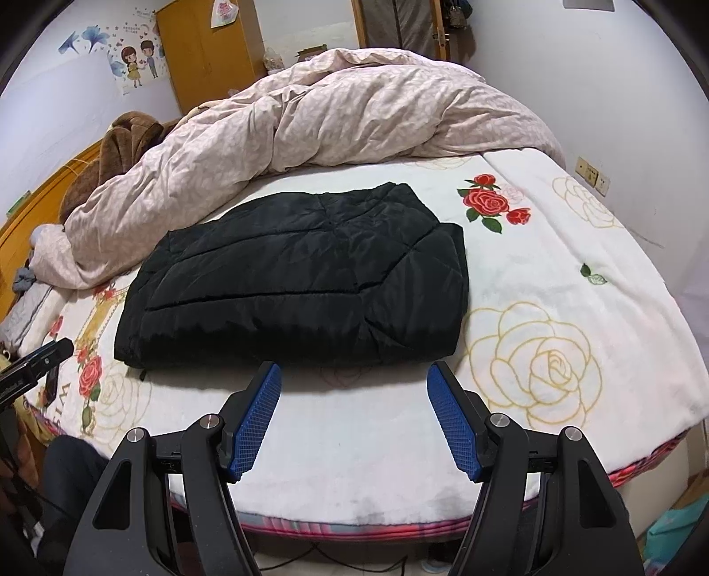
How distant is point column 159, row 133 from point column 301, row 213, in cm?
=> ~72.1 cm
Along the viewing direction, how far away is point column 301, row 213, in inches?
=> ~12.8 in
